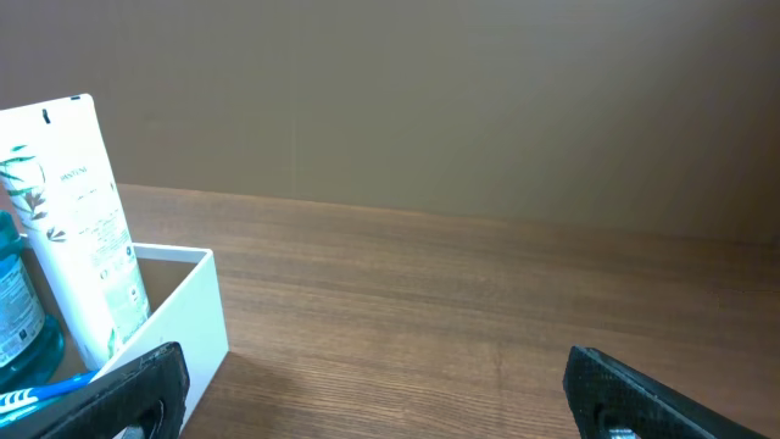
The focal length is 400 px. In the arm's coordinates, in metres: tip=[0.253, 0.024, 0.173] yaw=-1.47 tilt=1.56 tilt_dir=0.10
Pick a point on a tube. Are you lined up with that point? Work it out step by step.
Tube: at (79, 220)
Spot straight below the gripper: below the image
Offset right in the image ≈ -0.183 m
Offset up in the image ≈ 0.141 m
Image right, in the arm's axes = (cos(yaw), sin(yaw)) = (cos(-1.47), sin(-1.47)) = (0.101, -0.995)
Image up, in the arm's axes = (-sin(yaw), cos(yaw)) = (0.995, 0.101)
Move = offset right · image right + offset up · image up = -0.183 · (0.101, -0.995) + 0.141 · (0.995, 0.101) = (0.122, 0.196) m
Goal = tip + move = (0.253, 0.024) + (0.122, 0.196) = (0.375, 0.220) m
Distance to move = √(0.122² + 0.196²) = 0.231 m
Lined up (within 0.02 m)? 0.231 ≥ 0.02, so no
